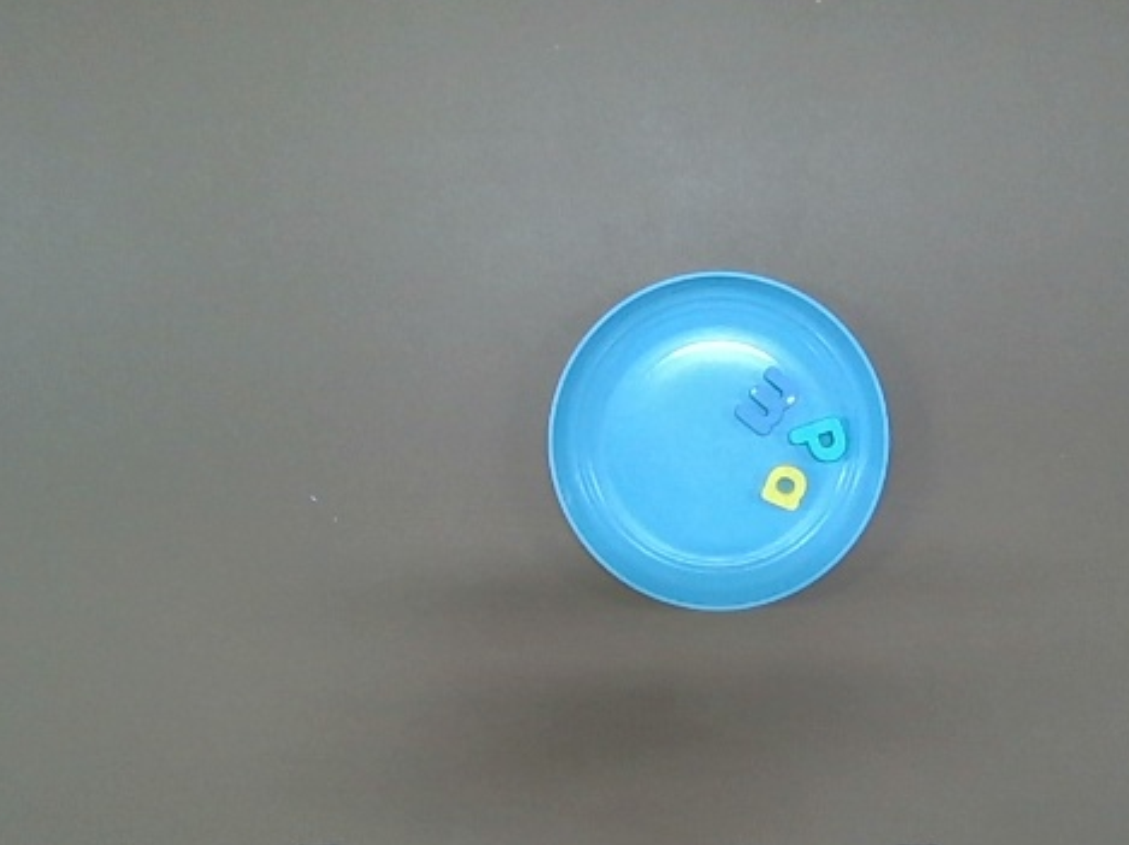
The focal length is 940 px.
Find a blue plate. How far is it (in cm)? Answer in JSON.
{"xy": [718, 410], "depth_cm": 55.6}
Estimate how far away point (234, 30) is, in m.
0.525
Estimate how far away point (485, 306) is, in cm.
55.1
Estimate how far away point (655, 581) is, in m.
0.559
